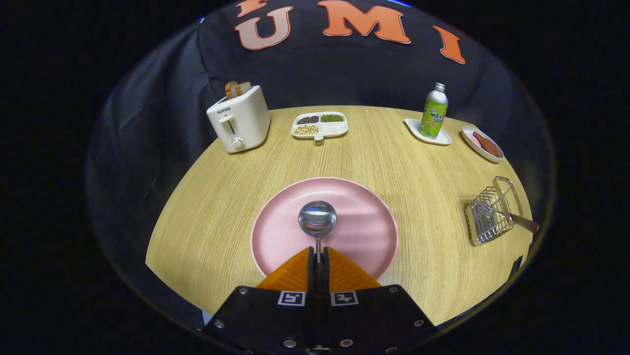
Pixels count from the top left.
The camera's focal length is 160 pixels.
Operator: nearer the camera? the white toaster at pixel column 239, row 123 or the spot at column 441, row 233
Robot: The spot at column 441, row 233.
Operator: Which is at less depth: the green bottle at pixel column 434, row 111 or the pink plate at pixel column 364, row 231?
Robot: The pink plate.
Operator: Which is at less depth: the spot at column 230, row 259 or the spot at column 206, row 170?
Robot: The spot at column 230, row 259.
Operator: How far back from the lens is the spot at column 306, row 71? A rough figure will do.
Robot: 532 millimeters.
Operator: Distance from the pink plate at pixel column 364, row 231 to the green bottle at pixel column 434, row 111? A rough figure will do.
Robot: 385 millimeters.
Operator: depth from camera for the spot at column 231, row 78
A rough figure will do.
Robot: 565 millimeters.
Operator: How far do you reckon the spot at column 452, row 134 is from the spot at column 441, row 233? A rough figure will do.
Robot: 437 millimeters.
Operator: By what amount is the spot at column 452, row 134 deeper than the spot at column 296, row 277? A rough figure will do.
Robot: 302 millimeters.
